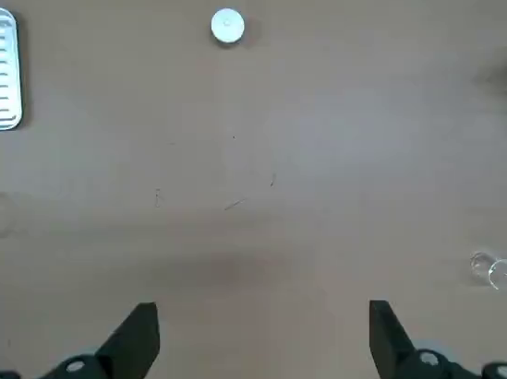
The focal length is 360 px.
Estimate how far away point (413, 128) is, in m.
0.608
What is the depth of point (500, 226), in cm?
61.2
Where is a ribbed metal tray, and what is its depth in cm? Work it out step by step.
Location: (5, 71)
Edge pixels: (6, 10), (6, 129)
Size in the image = 129 - 10 = 119 px
Actual size ≈ 19.6 cm
Distance from the camera = focal length × actual size / size in the image = 360 × 19.6 / 119 = 59.3 cm
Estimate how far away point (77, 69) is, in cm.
59.9
